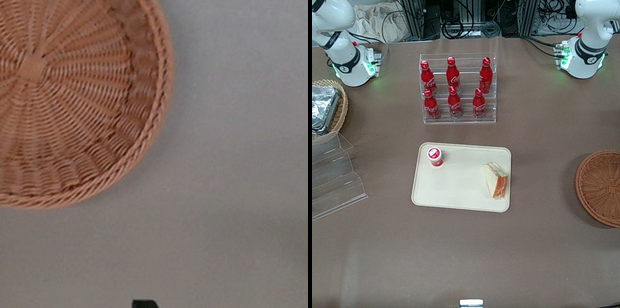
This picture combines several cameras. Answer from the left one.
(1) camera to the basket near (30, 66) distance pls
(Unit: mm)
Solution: 540 millimeters.
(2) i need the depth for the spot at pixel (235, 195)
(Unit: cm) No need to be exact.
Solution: 63 centimeters.
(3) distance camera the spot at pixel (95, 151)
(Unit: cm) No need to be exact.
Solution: 57 centimeters.
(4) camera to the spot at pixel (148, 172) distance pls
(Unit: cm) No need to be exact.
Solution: 61 centimeters.
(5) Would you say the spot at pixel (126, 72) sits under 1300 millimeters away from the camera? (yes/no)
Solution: Yes.
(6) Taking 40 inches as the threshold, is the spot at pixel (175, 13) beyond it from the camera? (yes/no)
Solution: No.
